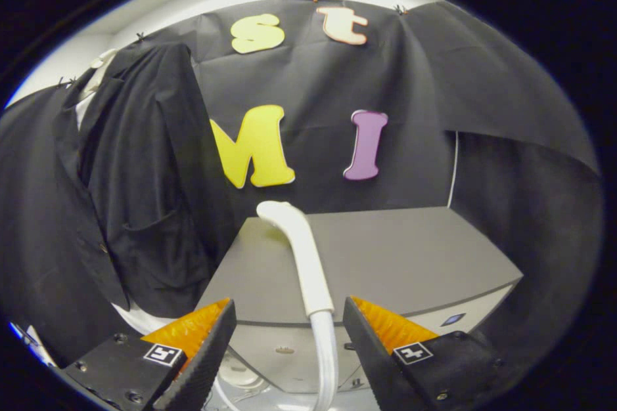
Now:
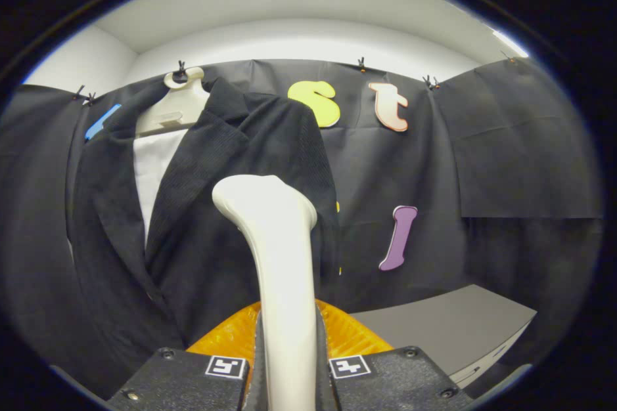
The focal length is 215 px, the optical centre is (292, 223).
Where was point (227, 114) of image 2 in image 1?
[115, 71]
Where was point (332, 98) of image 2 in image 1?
[276, 25]
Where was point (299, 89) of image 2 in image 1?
[242, 24]
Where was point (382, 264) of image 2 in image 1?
[346, 172]
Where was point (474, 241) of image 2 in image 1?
[463, 156]
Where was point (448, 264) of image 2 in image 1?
[432, 183]
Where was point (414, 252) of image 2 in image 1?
[391, 163]
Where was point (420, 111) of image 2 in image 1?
[387, 30]
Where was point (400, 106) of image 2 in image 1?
[357, 24]
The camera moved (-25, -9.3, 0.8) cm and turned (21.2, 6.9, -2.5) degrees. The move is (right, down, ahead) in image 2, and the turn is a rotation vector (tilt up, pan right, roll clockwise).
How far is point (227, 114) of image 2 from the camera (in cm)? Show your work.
Match in image 1: (115, 71)
Lens distortion: too large to triangulate
Depth ≈ 22.5 cm
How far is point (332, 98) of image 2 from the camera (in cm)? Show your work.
Match in image 1: (276, 25)
Lens distortion: too large to triangulate
Depth ≈ 69.1 cm
